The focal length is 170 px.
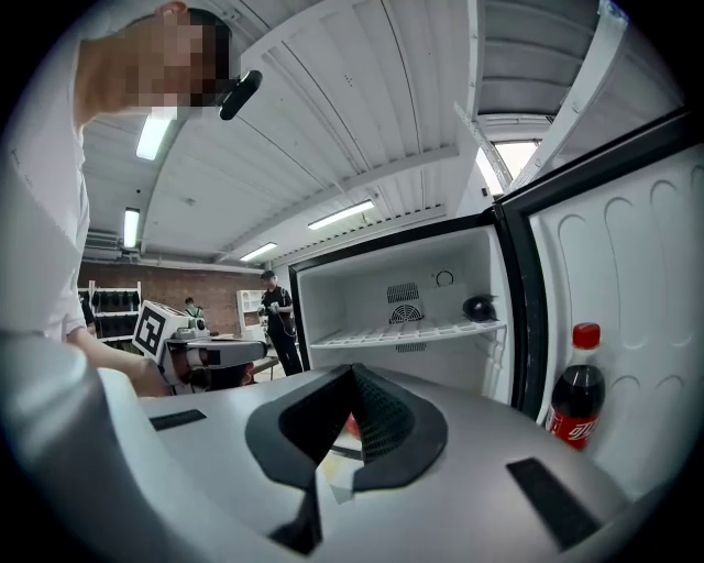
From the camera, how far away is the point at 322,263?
319 mm

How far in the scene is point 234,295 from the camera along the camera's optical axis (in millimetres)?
3945

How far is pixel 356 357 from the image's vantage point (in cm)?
46.3

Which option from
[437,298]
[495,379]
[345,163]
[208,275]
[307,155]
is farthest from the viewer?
[208,275]

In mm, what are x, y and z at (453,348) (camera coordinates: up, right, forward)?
(-178, 268, 386)

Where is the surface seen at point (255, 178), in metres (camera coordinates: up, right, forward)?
(1.370, -1.293, 1.816)

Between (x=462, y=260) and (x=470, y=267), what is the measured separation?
0.171ft

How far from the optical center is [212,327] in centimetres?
333.6

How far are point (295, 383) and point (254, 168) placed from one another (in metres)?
2.454

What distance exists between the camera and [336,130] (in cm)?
139.7

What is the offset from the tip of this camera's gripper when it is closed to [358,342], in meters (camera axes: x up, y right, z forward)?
(-0.061, 0.016, 0.191)

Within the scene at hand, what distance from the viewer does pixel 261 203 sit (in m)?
2.378

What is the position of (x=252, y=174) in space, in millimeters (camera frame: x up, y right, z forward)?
(1380, -1291, 1722)

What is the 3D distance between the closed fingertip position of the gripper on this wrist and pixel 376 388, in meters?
0.036

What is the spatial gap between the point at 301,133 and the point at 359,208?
4.302 ft

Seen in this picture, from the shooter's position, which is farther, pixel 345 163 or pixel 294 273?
pixel 345 163

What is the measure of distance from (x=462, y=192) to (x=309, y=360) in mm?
3435

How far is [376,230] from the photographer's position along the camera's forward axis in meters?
3.921

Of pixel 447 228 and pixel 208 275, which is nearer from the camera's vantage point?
pixel 447 228

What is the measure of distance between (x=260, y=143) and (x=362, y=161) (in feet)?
4.183

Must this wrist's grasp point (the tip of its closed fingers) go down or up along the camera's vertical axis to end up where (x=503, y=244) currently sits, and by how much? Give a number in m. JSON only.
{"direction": "up", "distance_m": 0.107}

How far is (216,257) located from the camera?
358.5 centimetres

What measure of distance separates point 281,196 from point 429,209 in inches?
125.39

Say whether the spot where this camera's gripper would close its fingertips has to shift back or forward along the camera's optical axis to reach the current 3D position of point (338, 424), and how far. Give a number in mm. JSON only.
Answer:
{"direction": "back", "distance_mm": 26}

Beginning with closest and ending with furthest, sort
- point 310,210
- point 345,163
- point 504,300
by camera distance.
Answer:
point 504,300, point 345,163, point 310,210

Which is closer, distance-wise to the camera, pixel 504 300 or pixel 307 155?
pixel 504 300

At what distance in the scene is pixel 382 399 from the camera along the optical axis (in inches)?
2.77
